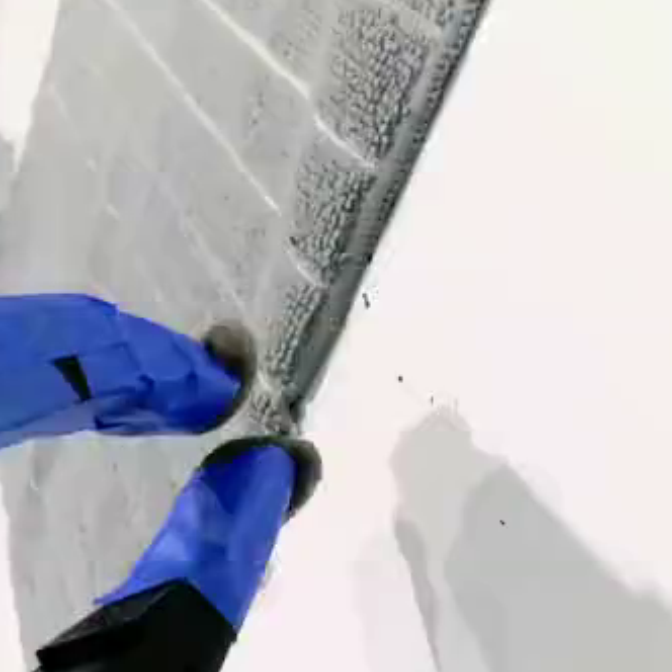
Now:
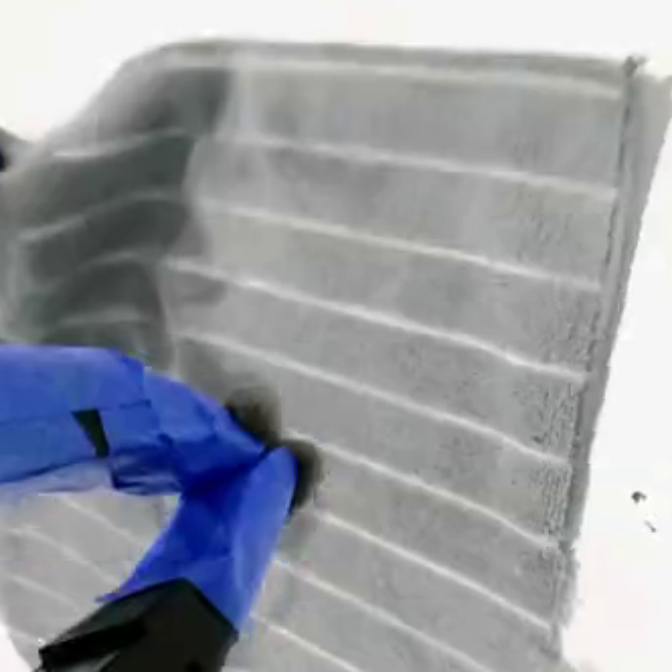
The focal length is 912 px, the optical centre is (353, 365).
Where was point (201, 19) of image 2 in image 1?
out of view
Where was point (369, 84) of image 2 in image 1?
out of view
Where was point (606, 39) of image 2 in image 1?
out of view
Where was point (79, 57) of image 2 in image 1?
out of view
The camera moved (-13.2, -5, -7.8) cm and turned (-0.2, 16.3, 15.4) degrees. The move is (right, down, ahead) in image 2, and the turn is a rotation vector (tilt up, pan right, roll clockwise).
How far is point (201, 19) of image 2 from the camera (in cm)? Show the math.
Same point in image 1: out of view, so can't triangulate
Estimated depth ≈ 34.5 cm
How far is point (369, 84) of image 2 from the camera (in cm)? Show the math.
Same point in image 1: out of view, so can't triangulate
Estimated depth ≈ 27.1 cm
